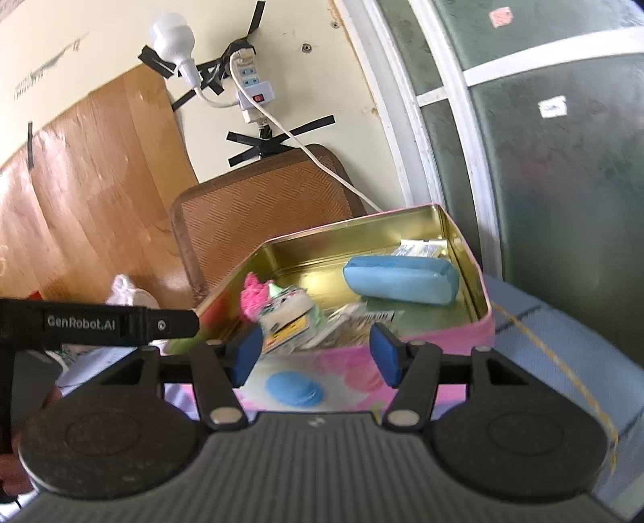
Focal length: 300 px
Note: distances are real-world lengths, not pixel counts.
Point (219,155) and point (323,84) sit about 26.4 centimetres from each other.
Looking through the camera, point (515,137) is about 28.8 centimetres away.
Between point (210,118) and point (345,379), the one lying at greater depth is point (210,118).
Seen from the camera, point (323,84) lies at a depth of 56.1 centimetres.
